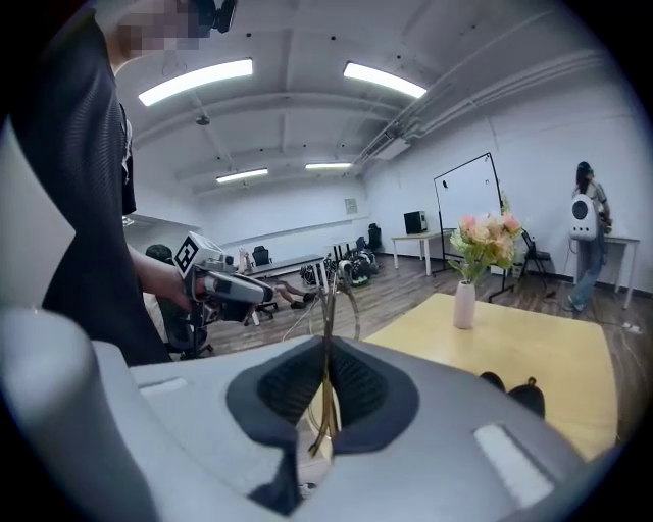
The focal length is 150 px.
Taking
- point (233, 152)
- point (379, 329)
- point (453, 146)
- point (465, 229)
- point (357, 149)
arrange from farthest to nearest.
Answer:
point (357, 149)
point (233, 152)
point (453, 146)
point (379, 329)
point (465, 229)

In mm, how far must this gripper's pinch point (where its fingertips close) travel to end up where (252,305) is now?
184

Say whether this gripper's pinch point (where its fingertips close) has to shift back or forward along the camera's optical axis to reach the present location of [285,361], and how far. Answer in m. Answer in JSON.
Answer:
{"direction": "back", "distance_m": 0.038}

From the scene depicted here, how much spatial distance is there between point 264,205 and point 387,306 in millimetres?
4491

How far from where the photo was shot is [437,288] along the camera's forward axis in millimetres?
2111

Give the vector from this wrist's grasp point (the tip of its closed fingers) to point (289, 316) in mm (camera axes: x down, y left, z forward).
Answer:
(782, 574, 2072)

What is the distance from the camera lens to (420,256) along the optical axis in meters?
3.744

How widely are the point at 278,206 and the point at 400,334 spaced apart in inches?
198.07

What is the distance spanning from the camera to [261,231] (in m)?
4.550

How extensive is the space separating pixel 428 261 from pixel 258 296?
313.1 cm

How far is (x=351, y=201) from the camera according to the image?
5.436m

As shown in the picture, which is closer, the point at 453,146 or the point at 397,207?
the point at 453,146

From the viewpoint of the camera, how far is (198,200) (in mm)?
3800

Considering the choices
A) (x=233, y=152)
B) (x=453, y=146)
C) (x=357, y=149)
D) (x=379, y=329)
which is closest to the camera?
(x=379, y=329)

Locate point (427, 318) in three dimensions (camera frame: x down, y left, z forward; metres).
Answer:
(0.186, -0.316, 0.426)

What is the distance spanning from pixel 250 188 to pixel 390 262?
4.865 m

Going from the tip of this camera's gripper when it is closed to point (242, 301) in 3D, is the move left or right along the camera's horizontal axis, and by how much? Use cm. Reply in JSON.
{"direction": "left", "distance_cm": 13.5}

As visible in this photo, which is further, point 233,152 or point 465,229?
point 233,152

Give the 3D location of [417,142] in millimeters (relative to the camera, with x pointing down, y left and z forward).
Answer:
(-2930, -2210, 2924)

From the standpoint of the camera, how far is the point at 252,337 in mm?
1717

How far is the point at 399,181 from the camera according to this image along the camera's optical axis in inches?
153.65

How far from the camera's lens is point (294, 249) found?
15.961 ft

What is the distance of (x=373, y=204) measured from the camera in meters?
5.281

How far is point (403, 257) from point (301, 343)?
4.918m

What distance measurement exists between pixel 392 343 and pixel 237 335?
2.147m

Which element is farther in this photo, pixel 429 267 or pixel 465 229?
pixel 429 267

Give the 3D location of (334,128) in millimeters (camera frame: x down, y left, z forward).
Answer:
(-3167, -140, 3031)
